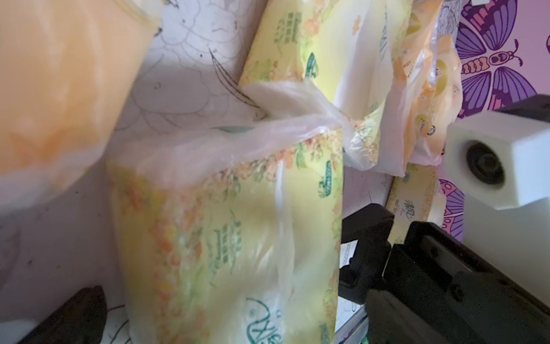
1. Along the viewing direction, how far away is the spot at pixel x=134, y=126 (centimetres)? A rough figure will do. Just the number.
9
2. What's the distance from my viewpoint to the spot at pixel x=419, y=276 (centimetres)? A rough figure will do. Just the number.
17
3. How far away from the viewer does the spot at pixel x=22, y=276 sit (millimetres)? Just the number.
74
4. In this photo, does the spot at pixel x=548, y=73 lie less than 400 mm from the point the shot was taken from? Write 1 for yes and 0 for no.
0
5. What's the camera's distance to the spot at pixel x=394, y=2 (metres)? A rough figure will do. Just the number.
0.17
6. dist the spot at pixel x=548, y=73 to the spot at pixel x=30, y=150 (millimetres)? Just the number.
796
